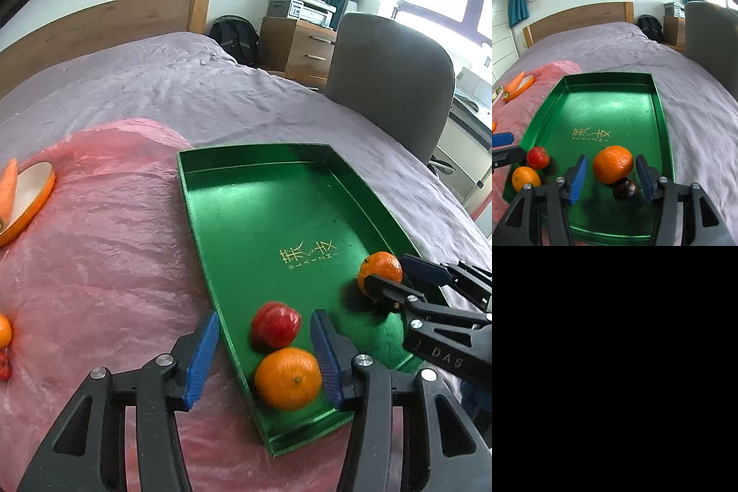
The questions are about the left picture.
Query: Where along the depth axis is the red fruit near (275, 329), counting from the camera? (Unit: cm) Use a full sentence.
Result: The red fruit near (275, 329) lies at roughly 15.1 cm from the camera.
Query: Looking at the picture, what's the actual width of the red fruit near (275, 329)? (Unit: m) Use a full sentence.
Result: The physical width of the red fruit near (275, 329) comes out to 0.033 m.
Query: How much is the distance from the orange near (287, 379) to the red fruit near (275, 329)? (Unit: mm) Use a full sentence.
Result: The direct distance between the orange near (287, 379) and the red fruit near (275, 329) works out to 36 mm.
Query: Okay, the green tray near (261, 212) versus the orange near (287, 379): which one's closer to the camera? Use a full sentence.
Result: In the depth comparison of the green tray near (261, 212) and the orange near (287, 379), the closer one is the orange.
